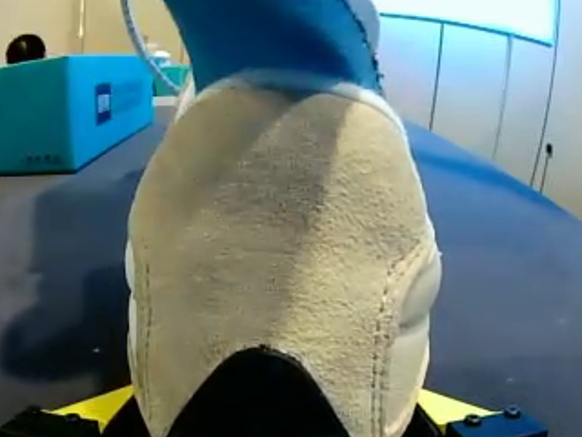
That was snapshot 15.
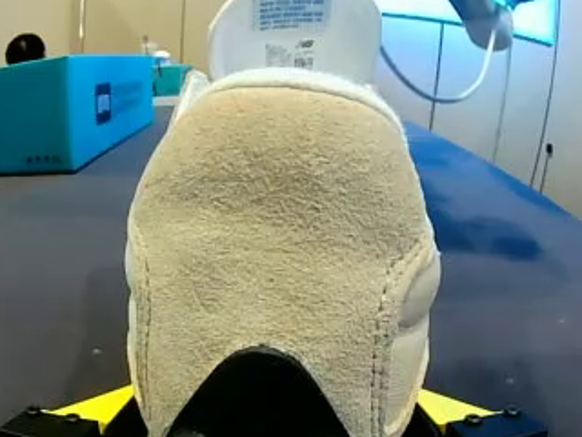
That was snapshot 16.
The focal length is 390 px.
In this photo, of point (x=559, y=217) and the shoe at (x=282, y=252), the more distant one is point (x=559, y=217).
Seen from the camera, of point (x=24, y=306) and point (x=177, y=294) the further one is point (x=24, y=306).
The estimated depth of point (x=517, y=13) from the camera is 50.6 in.
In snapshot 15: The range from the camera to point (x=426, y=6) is 57.6 in.
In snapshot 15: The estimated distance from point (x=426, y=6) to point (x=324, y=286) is 71.1 in.
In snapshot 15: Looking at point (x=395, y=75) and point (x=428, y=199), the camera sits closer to point (x=428, y=199).
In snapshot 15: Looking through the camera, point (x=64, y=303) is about 7.3 in away.
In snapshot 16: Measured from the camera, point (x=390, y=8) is 60.5 in away.
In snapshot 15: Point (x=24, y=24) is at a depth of 74.1 in.
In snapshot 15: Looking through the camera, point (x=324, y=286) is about 2.4 in away.
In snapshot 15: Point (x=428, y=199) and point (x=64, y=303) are 14.0 in apart.
